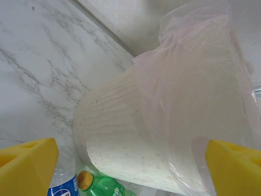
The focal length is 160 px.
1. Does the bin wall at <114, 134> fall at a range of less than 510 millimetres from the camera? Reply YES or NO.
YES
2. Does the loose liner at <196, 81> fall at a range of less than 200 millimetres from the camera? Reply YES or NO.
YES
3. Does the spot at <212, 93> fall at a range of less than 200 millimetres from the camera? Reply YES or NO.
YES
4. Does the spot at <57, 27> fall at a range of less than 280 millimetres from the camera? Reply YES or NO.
NO
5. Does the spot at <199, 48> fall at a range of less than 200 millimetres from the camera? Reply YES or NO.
YES
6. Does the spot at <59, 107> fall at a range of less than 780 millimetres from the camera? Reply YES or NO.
YES
